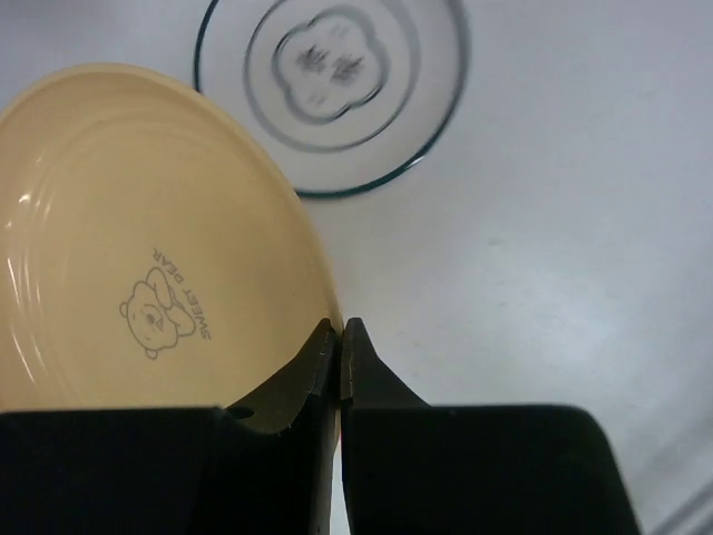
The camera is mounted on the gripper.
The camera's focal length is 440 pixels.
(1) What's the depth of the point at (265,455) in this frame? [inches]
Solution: The camera is 1.8 inches from the point at (265,455).
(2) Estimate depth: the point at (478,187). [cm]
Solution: The camera is 29.1 centimeters from the point at (478,187).
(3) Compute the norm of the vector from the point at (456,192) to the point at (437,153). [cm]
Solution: Somewhere around 2.9 centimeters.
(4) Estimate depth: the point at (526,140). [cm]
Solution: About 28.8 centimeters.
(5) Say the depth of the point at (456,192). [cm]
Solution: That's 29.3 centimeters.
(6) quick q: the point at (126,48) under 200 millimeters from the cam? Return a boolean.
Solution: false
